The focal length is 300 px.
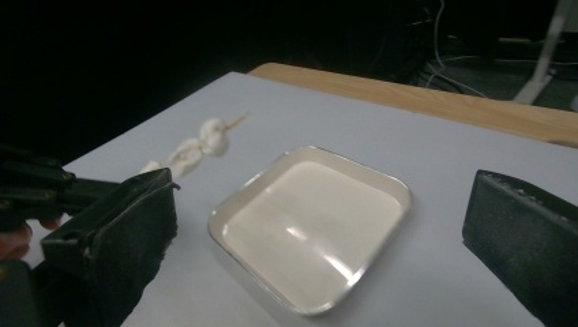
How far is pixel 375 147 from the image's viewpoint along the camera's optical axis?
33.8 cm

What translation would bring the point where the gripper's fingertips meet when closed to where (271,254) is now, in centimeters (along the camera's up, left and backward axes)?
(-7.1, 2.3, -14.7)

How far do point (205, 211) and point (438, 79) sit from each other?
166.4 centimetres

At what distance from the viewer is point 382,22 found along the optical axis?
139.4 centimetres

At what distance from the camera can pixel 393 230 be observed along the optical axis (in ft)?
0.787

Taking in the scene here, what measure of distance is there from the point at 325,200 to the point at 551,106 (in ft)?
4.858

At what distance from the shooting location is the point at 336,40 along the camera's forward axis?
129.3 cm

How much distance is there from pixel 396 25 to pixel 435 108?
4.124ft

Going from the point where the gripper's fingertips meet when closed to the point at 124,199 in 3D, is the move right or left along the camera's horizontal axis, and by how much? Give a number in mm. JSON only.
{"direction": "left", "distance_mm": 46}

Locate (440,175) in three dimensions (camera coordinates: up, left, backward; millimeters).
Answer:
(-10, -149, -287)

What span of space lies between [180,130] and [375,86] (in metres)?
0.323

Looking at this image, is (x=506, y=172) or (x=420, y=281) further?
(x=506, y=172)

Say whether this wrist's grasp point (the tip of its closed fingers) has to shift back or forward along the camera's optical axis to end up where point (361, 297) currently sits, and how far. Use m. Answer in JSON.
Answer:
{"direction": "forward", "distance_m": 0.104}

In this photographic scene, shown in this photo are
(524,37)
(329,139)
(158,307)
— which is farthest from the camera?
(524,37)

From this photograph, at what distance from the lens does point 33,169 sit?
8.08 inches

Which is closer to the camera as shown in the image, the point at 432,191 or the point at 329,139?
the point at 432,191

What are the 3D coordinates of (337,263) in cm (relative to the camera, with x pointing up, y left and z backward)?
(-8.0, -4.0, -23.9)

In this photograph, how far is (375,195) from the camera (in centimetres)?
28.3

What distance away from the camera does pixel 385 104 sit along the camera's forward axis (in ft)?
1.419

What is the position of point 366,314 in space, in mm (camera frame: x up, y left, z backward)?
(-106, -55, -208)

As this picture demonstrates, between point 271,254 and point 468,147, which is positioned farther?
point 468,147

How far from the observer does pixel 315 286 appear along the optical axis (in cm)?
22.8

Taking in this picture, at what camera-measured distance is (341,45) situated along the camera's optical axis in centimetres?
132.1

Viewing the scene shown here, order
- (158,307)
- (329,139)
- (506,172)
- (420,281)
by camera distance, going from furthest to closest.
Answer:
(329,139)
(506,172)
(158,307)
(420,281)

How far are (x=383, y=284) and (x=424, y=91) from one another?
0.320 metres

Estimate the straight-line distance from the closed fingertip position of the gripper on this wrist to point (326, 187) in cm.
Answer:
19.6

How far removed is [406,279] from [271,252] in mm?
111
